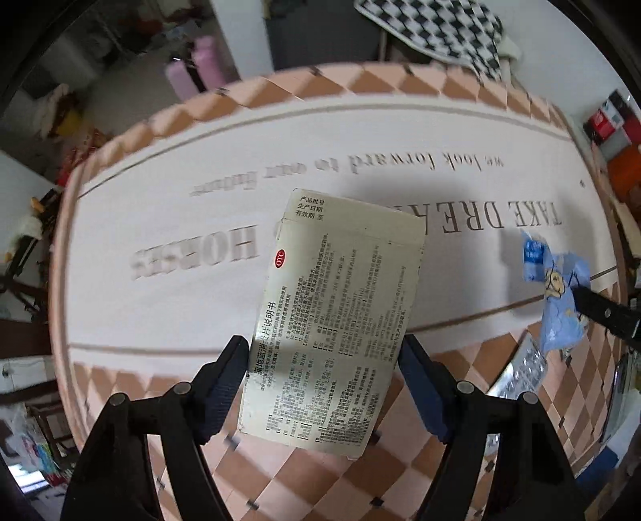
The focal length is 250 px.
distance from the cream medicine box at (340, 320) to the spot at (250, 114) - 23.5 cm.
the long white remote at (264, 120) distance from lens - No long white remote in view.
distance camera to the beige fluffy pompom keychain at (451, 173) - Not in the image.
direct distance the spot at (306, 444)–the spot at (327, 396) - 3.5 cm.
